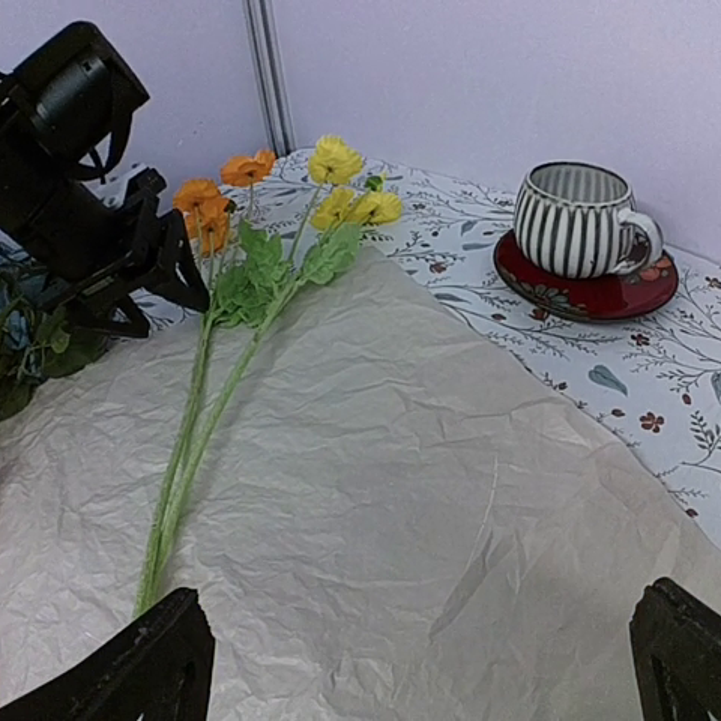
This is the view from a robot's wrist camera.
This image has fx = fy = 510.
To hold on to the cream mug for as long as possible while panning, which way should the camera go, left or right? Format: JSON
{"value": "right"}
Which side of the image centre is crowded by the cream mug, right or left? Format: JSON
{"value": "right"}
